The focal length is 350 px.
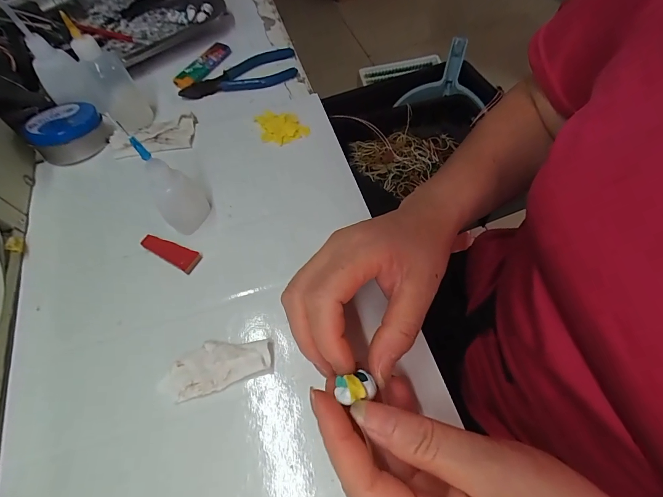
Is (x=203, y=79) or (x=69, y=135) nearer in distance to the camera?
(x=69, y=135)

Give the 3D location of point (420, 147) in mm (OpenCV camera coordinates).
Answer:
(171, -194, 678)

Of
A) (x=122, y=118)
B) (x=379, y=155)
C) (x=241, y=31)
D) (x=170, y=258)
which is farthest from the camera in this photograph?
(x=379, y=155)

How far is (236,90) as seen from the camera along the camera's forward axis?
379 mm

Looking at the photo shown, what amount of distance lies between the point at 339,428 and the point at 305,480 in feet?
0.237

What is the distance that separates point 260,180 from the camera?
310 millimetres

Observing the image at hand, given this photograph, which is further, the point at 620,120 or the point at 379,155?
the point at 379,155

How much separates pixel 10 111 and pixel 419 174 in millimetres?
564

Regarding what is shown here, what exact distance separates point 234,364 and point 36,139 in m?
0.274

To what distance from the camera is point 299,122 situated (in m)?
0.339

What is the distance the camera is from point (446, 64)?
0.681 metres

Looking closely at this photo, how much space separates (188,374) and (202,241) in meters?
0.103

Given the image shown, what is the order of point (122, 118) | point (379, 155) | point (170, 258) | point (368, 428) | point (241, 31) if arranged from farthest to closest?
point (379, 155) → point (241, 31) → point (122, 118) → point (170, 258) → point (368, 428)

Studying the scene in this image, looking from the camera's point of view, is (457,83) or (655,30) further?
(457,83)

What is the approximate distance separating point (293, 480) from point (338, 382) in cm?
7.8

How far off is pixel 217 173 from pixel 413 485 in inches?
10.80

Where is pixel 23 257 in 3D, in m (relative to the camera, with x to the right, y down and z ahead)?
(-0.249, 0.007, 0.286)

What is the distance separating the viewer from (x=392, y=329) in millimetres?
189

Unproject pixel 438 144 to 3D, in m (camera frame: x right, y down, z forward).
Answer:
(0.207, -0.202, 0.681)

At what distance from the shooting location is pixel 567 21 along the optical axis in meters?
0.257

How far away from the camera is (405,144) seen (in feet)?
2.222

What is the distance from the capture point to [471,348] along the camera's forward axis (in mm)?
336

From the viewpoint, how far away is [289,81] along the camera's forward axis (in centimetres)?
38.3
